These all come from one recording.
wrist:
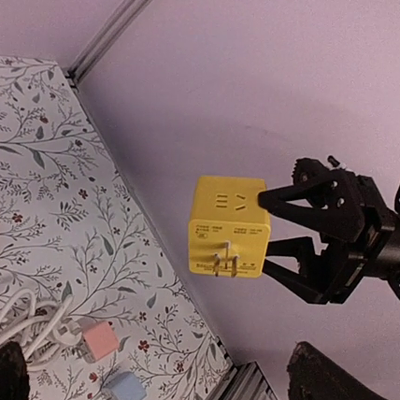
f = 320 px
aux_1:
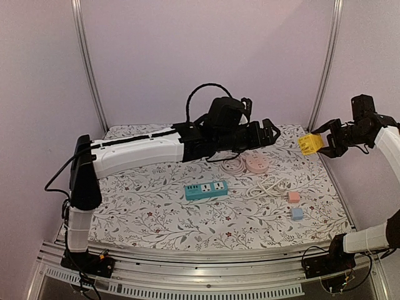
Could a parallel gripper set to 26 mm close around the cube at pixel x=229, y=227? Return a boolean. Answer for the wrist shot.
False
